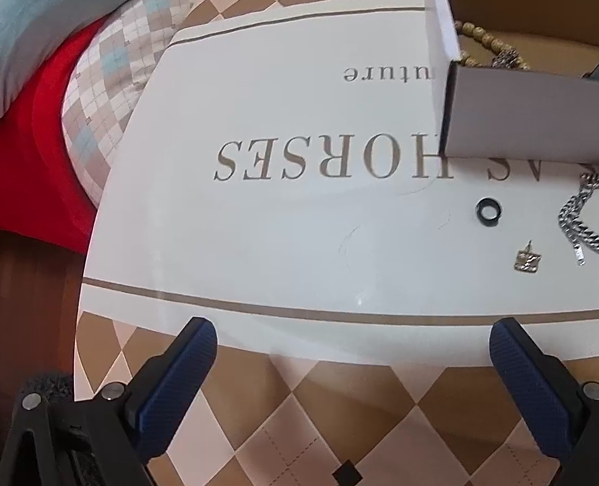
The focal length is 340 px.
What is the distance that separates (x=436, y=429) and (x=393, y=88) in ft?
0.630

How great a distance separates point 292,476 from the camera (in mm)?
141

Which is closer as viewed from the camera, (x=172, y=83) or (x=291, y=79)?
(x=291, y=79)

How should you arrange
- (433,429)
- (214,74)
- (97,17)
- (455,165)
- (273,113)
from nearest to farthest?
(433,429) < (455,165) < (273,113) < (214,74) < (97,17)

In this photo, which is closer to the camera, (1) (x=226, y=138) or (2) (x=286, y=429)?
(2) (x=286, y=429)

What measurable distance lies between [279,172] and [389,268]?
0.083m

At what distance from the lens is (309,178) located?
0.600 ft

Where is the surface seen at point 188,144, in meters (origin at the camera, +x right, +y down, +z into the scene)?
(-0.079, -0.067, 0.219)

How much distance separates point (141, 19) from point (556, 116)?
0.378 meters

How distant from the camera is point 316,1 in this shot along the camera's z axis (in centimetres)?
23.2

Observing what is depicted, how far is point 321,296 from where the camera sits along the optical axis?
16.3cm

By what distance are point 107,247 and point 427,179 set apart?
0.218 meters

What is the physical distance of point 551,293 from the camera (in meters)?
0.128

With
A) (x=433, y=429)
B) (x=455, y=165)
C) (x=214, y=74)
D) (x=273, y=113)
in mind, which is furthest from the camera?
(x=214, y=74)

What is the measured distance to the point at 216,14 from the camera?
10.51 inches

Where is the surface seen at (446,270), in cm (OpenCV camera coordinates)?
(6.9, 1.4, 14.8)

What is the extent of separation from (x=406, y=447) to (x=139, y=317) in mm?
168

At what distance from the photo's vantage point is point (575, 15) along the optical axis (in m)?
0.132

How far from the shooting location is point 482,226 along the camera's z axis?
5.82 inches

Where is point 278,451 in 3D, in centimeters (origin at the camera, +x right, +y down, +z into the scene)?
(-1.5, 10.6, 14.8)

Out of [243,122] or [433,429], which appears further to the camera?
[243,122]

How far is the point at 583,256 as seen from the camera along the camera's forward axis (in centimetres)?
12.6

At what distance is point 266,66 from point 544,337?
24.5cm
